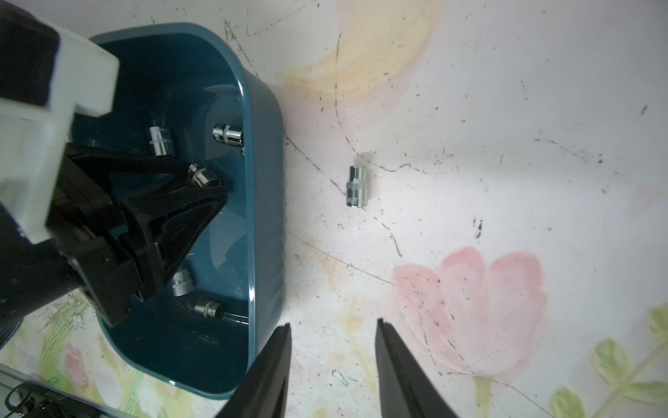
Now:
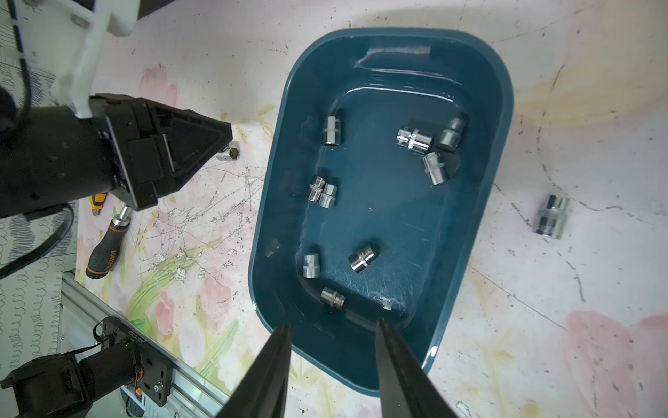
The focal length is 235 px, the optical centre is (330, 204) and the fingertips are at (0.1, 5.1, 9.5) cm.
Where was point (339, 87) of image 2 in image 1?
[156, 96]
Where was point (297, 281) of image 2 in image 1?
[174, 302]
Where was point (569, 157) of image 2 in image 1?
[364, 126]
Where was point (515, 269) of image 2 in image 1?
[346, 241]
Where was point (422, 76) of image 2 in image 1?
[206, 71]
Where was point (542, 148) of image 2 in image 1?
[342, 121]
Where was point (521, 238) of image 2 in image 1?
[344, 211]
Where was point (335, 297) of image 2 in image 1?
[207, 309]
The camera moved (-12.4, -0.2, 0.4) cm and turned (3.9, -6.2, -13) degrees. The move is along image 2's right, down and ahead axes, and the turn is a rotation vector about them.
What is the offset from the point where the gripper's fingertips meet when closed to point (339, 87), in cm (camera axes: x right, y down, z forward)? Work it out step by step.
In image 1: (156, 96)
Lens distortion: small
Corrected for the turn = (156, 96) rotated by (-3.9, 6.2, 13) degrees = (221, 91)
Disparity in x = 221 − 339 = -118 px
Pixels from centre = 221 − 330 = -109 px
Depth = (focal length × move right − pixels from centre × move ahead) ÷ disparity = (235 × (-12.4) − (-109) × 0.4) ÷ (-118) = (-2914 − (-43.6)) ÷ (-118) = -2870.4 ÷ (-118) = 24.3 cm
Right of the camera ≈ 0.9 cm
Down from the camera ≈ -11.3 cm
From the fingertips = (right, down, depth) − fingertips = (0.9, -11.3, 24.3) − (0.1, 5.1, 9.5) = (0.8, -16.4, 14.8) cm
Between the fingers? no
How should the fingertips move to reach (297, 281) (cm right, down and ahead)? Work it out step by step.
In image 1: (174, 302)
Lens distortion: small
Corrected for the turn = (174, 302) rotated by (-3.9, 6.2, 13) degrees = (186, 280)
Disparity in x = 186 − 297 = -111 px
Pixels from centre = 186 − 330 = -144 px
Depth = (focal length × move right − pixels from centre × move ahead) ÷ disparity = (235 × (-12.4) − (-144) × 0.4) ÷ (-111) = (-2914 − (-57.6)) ÷ (-111) = -2856.4 ÷ (-111) = 25.7 cm
Right of the camera ≈ -3.6 cm
Down from the camera ≈ 7.8 cm
From the fingertips = (right, down, depth) − fingertips = (-3.6, 7.8, 25.7) − (0.1, 5.1, 9.5) = (-3.7, 2.7, 16.2) cm
Between the fingers? no
